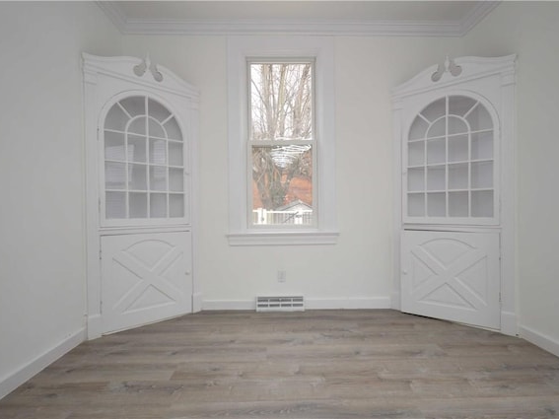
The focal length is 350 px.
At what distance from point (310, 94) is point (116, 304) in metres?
2.82

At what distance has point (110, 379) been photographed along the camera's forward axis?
2.28 metres

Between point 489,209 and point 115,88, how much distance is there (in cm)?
346

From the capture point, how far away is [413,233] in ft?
11.4

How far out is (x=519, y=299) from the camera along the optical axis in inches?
114

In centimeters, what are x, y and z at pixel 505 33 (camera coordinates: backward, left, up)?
(-308, -199, 156)

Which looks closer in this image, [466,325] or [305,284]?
[466,325]

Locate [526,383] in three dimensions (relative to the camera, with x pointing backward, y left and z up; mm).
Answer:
(-2154, -1529, -1072)

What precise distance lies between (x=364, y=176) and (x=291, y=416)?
8.10 ft

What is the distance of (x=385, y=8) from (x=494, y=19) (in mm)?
985

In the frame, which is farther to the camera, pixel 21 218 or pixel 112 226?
pixel 112 226

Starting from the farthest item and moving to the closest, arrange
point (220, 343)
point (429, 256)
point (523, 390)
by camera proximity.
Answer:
point (429, 256) > point (220, 343) > point (523, 390)

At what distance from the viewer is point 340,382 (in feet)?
7.15

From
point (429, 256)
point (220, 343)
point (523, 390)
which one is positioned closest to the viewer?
point (523, 390)

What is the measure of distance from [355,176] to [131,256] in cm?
232

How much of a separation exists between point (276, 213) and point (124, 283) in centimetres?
162

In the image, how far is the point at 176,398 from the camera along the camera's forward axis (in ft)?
6.68

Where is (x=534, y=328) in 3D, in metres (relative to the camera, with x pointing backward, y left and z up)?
(-2.74, -2.01, -0.94)

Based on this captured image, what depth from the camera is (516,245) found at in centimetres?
291

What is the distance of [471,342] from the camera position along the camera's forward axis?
2.77 m

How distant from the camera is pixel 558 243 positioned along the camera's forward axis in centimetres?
251

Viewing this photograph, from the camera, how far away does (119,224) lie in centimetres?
316

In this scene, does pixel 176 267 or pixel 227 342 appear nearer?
pixel 227 342
